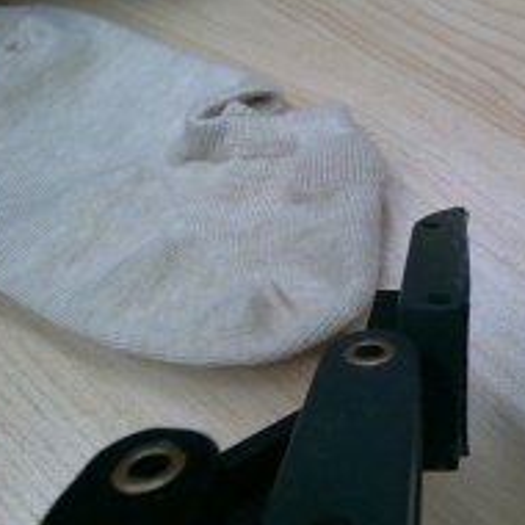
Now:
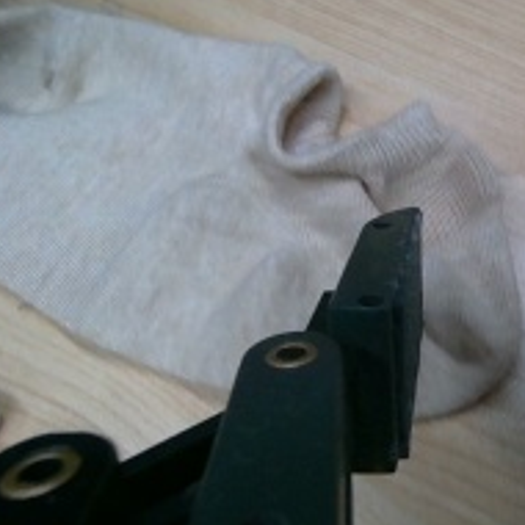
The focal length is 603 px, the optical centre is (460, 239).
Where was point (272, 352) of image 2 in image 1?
on the gripper
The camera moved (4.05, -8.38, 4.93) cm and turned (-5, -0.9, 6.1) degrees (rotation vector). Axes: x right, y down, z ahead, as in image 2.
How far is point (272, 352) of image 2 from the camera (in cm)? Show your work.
In image 1: it moves with the camera, so can't triangulate
Depth by eye ~ 7.0 cm
